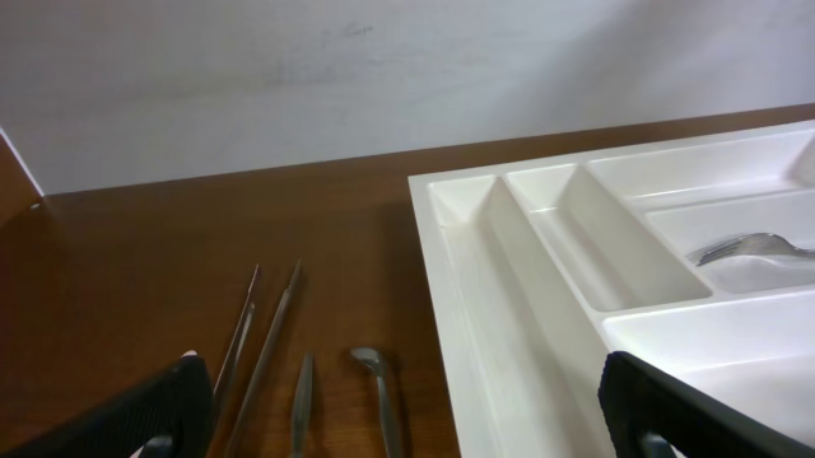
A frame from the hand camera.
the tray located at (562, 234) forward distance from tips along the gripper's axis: 288 mm
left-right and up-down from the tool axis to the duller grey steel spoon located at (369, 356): left: 28 mm, then down: 142 mm
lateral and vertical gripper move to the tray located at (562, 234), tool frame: right: 149 mm, then down: 109 mm
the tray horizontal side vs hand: right
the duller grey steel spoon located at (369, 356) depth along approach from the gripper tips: 158 mm
